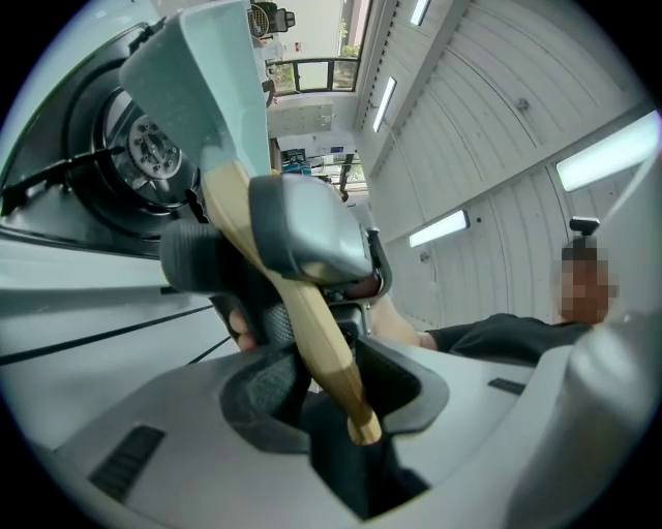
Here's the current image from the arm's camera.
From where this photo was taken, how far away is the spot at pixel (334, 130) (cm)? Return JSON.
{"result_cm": 361.4}
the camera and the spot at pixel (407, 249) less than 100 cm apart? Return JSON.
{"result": false}
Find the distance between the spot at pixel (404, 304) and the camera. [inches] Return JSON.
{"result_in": 144.8}
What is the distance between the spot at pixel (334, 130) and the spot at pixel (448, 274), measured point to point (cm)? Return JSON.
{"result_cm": 454.8}
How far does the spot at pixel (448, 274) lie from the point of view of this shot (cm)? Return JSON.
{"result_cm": 216.2}
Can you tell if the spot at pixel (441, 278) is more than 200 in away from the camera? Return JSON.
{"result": false}
